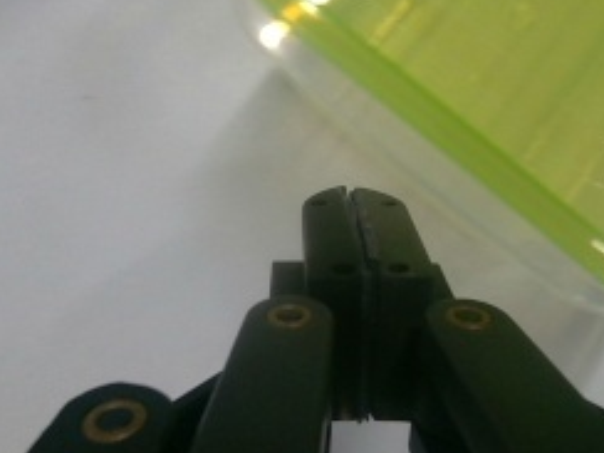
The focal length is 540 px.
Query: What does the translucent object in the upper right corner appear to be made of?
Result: It appears to be made of plastic.
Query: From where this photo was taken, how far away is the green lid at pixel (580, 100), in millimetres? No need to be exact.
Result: Approximately 155 millimeters.
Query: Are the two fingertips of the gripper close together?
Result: Yes, the two fingertips are pressed closely together.
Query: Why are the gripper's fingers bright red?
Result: The gripper's fingers are not bright red; they are black.
